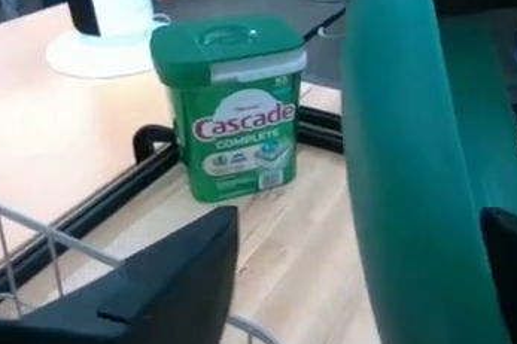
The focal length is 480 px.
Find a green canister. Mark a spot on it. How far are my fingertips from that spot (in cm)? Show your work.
Where the fingertips would meet: at (359, 230), depth ≈ 11.0 cm
Green canister: at (231, 58), depth ≈ 50.5 cm
Ahead = object depth - fingertip depth = 50.5 - 11.0 = 39.5 cm
Right of the fingertips ≈ -9.7 cm
Down from the fingertips ≈ -11.1 cm
Total distance = √(ahead² + right² + down²) = √(39.5² + (-9.7)² + (-11.1)²) = 42.2 cm
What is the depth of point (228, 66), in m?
0.505
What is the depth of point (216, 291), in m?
0.090
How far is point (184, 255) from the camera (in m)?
0.078
